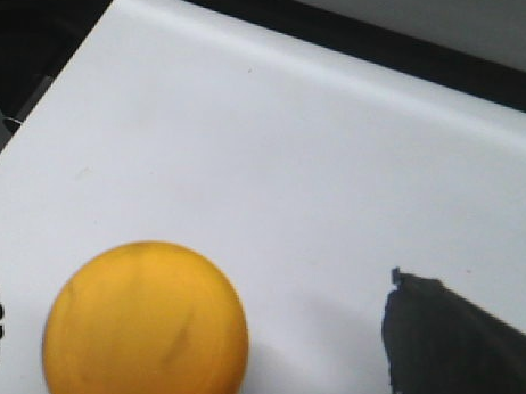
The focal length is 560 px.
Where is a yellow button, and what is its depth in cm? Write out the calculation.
Location: (146, 342)
Endpoints: (43, 347), (247, 347)
Span in pixels = 247 - 43 = 204 px
Physical span ≈ 3.7 cm
Depth = focal length · physical span / span in pixels = 560 · 3.7 / 204 = 10.2 cm
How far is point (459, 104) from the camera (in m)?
0.207
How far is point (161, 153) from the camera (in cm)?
20.5
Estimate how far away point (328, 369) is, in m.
0.168
